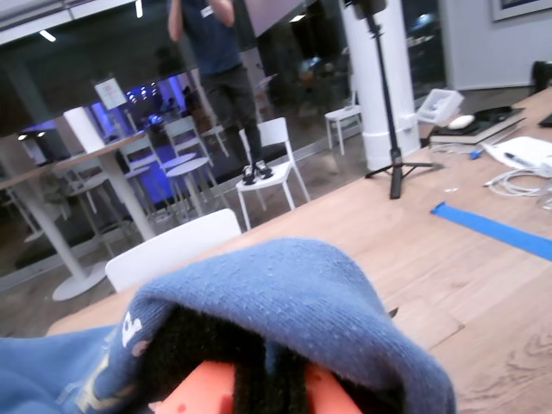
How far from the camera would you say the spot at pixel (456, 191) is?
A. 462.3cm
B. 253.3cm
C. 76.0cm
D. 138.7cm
C.
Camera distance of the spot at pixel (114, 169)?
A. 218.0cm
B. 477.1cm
A.
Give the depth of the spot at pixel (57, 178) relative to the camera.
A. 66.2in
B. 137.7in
B.
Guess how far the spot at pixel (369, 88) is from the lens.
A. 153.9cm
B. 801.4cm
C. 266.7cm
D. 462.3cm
C.
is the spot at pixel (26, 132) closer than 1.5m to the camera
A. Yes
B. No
B.
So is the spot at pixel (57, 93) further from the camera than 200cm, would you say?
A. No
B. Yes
B.
